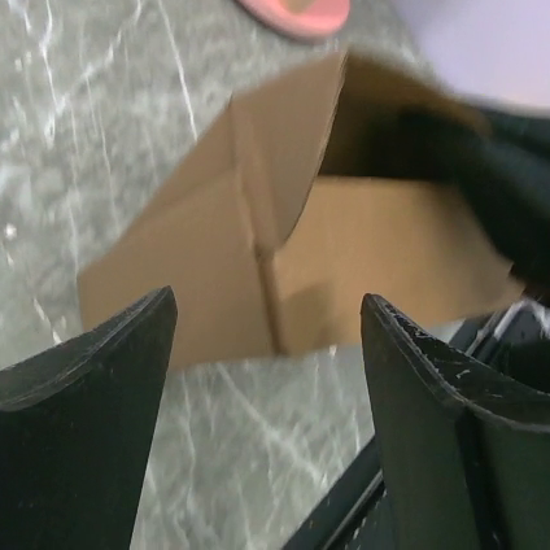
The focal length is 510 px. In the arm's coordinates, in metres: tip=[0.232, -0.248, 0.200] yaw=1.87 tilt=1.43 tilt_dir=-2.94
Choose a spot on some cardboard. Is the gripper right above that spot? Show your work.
Cardboard: at (269, 232)
Going straight down, the gripper lands at: (81, 407)
Error right in the image ≈ -0.003 m
Error up in the image ≈ 0.021 m
Image right, in the arm's axes = (cos(yaw), sin(yaw)) = (cos(1.87), sin(1.87)) = (-0.295, 0.956)
Image up, in the arm's axes = (-sin(yaw), cos(yaw)) = (-0.956, -0.295)
Move = error right × image right + error up × image up = -0.003 × (-0.295, 0.956) + 0.021 × (-0.956, -0.295) = (-0.019, -0.009) m
Goal = tip + move = (0.232, -0.248) + (-0.019, -0.009) = (0.213, -0.257) m
Length of the move = √((-0.019)² + (-0.009)²) = 0.021 m
Lined up (within 0.02 m)? 0.021 ≥ 0.02, so no
